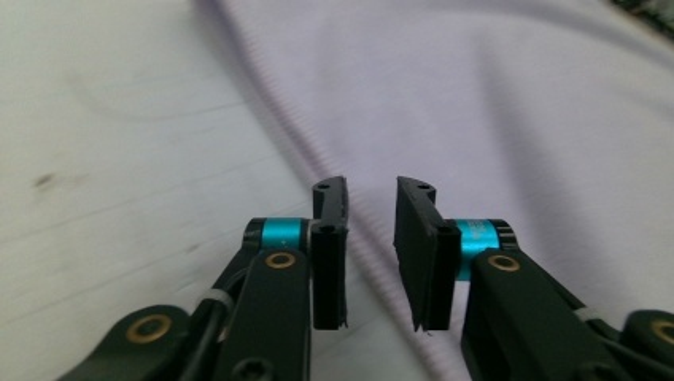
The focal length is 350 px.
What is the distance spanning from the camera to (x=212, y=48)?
0.551ft

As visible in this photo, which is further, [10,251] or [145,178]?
[145,178]

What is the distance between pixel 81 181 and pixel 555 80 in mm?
280

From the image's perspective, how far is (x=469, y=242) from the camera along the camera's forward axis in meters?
0.076

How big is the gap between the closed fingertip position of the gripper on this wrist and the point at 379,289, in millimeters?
27

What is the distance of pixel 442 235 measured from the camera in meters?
0.072

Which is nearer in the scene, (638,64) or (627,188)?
(627,188)

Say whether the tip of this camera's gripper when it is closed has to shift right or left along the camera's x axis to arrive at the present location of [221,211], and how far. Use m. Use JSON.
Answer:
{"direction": "left", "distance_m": 0.050}

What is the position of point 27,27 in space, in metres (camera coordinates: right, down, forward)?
(-0.131, -0.069, 0.146)

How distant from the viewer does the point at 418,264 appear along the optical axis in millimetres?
80

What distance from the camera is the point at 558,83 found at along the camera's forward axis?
23.9 centimetres

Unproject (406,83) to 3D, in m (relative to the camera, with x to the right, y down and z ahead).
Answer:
(0.038, -0.060, 0.191)

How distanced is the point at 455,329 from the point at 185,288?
8.0cm

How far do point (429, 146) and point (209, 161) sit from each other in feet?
0.329

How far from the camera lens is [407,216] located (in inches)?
3.49

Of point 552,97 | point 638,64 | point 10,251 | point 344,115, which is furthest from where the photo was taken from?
point 638,64

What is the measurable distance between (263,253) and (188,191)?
6.3cm

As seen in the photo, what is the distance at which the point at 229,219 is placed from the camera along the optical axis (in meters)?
0.118

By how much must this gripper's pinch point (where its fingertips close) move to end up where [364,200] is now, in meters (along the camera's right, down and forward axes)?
(0.001, -0.003, 0.021)

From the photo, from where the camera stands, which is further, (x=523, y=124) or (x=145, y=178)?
(x=523, y=124)

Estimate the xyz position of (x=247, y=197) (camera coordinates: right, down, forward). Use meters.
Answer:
(-0.033, 0.003, 0.125)

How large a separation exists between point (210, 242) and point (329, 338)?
0.160 ft

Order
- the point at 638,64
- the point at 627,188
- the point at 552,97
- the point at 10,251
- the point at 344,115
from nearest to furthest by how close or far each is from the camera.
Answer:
the point at 10,251, the point at 344,115, the point at 627,188, the point at 552,97, the point at 638,64

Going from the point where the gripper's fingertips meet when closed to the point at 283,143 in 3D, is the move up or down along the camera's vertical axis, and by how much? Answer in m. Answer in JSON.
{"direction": "up", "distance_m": 0.027}

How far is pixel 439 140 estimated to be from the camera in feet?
0.560

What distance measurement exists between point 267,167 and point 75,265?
68 millimetres

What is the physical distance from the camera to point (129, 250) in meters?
0.105
